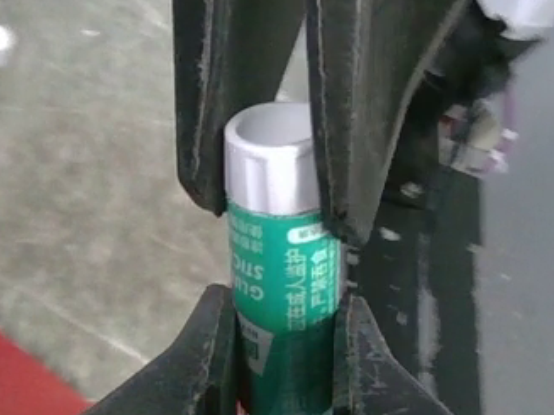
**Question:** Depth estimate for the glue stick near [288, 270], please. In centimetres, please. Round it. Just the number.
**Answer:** 12

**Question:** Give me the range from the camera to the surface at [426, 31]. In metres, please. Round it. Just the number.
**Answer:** 0.13

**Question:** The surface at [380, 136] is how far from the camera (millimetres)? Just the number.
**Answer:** 118

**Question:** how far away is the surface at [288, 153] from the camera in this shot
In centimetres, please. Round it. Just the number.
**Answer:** 11

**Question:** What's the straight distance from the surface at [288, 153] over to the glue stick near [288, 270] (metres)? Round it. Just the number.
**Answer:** 0.02

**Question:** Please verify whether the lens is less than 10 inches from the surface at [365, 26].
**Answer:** yes

